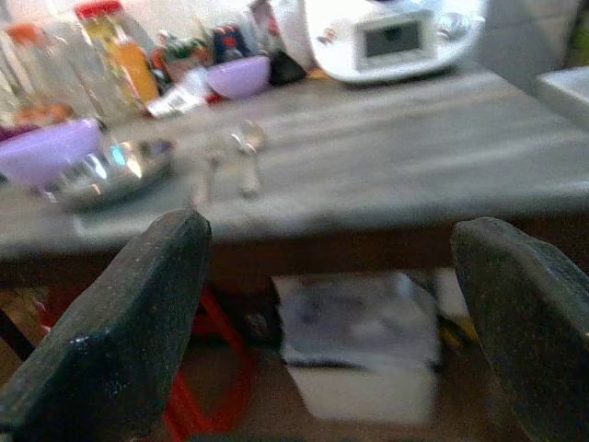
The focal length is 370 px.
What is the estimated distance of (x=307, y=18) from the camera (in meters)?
0.684

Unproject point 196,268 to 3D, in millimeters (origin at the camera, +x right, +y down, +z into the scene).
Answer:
(-24, 13, 91)

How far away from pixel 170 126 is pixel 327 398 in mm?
677

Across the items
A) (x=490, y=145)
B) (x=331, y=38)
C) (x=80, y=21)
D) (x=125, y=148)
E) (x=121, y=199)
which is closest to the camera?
(x=490, y=145)

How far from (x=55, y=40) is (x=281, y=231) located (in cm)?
98.5

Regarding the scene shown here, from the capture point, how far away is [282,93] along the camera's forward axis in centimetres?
81.4

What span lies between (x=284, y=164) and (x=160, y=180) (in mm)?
167

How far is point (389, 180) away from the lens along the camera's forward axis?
35.0cm

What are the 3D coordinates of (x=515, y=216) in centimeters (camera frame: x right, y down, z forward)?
(16.4, 0.1, 27.8)

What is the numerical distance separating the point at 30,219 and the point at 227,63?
566 millimetres

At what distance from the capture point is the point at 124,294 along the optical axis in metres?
0.065

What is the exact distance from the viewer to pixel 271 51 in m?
0.869

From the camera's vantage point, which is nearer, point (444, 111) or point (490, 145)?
point (490, 145)

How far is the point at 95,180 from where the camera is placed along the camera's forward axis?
48.7cm

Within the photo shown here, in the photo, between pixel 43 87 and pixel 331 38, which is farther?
pixel 43 87

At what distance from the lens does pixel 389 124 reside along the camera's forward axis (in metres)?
0.491

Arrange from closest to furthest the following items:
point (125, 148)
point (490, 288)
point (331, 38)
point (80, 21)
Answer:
point (490, 288), point (125, 148), point (331, 38), point (80, 21)

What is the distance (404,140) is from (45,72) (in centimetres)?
103.0

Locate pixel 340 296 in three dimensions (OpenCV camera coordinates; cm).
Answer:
(11.1, 19.7, 91.7)

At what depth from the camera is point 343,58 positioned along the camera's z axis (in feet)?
2.104

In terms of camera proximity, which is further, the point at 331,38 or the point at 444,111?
the point at 331,38

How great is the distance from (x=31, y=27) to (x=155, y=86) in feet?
1.315

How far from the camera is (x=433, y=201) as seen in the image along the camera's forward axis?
30.2 centimetres
